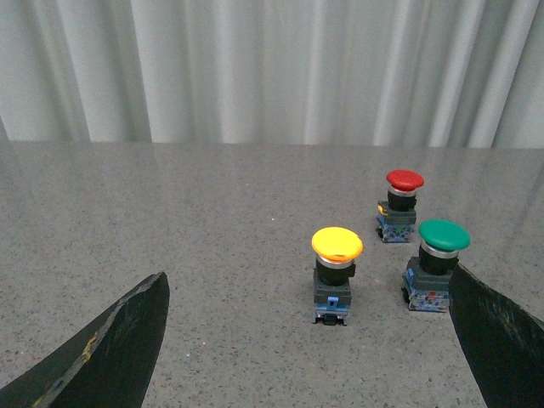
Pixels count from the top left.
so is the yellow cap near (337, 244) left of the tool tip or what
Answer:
no
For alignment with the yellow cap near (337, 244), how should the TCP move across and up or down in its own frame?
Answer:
right 0.040 meters, down 0.081 meters
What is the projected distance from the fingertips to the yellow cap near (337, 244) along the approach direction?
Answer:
0.130 meters
